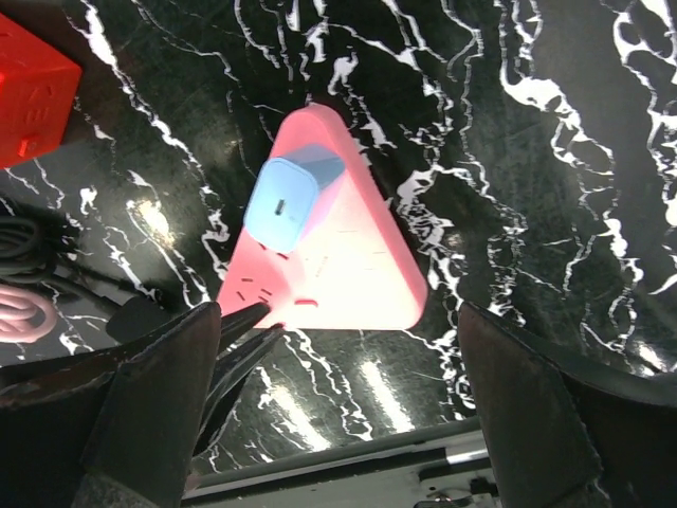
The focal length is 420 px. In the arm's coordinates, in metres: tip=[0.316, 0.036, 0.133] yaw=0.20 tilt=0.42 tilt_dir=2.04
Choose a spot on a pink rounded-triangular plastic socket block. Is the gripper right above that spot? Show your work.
Pink rounded-triangular plastic socket block: pixel (351, 275)
Spot straight below the gripper: (357, 224)
Offset right in the image ≈ -0.003 m
Offset up in the image ≈ -0.031 m
Image right, in the arm's axes = (cos(yaw), sin(yaw)) = (cos(0.20), sin(0.20)) = (0.980, 0.199)
Image up, in the arm's axes = (-sin(yaw), cos(yaw)) = (-0.199, 0.980)
Move = offset right × image right + offset up × image up = -0.003 × (0.980, 0.199) + (-0.031) × (-0.199, 0.980) = (0.003, -0.031) m
Target = tip + move = (0.316, 0.036) + (0.003, -0.031) = (0.319, 0.005) m
Length of the move = √(0.003² + (-0.031)²) = 0.031 m
Lined up (within 0.02 m)? 0.031 ≥ 0.02, so no
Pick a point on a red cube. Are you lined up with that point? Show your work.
Red cube: pixel (38, 78)
Spot straight below the gripper: (357, 224)
Offset right in the image ≈ -0.163 m
Offset up in the image ≈ 0.074 m
Image right, in the arm's axes = (cos(yaw), sin(yaw)) = (cos(0.20), sin(0.20)) = (0.980, 0.199)
Image up, in the arm's axes = (-sin(yaw), cos(yaw)) = (-0.199, 0.980)
Move = offset right × image right + offset up × image up = -0.163 × (0.980, 0.199) + 0.074 × (-0.199, 0.980) = (-0.174, 0.040) m
Target = tip + move = (0.316, 0.036) + (-0.174, 0.040) = (0.142, 0.076) m
Length of the move = √((-0.174)² + 0.040²) = 0.179 m
Lined up (within 0.02 m)? 0.179 ≥ 0.02, so no
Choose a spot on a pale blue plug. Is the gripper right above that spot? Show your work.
Pale blue plug: pixel (297, 185)
Spot straight below the gripper: (357, 224)
Offset right in the image ≈ -0.023 m
Offset up in the image ≈ 0.032 m
Image right, in the arm's axes = (cos(yaw), sin(yaw)) = (cos(0.20), sin(0.20)) = (0.980, 0.199)
Image up, in the arm's axes = (-sin(yaw), cos(yaw)) = (-0.199, 0.980)
Move = offset right × image right + offset up × image up = -0.023 × (0.980, 0.199) + 0.032 × (-0.199, 0.980) = (-0.029, 0.027) m
Target = tip + move = (0.316, 0.036) + (-0.029, 0.027) = (0.287, 0.063) m
Length of the move = √((-0.029)² + 0.027²) = 0.040 m
Lined up (within 0.02 m)? 0.040 ≥ 0.02, so no
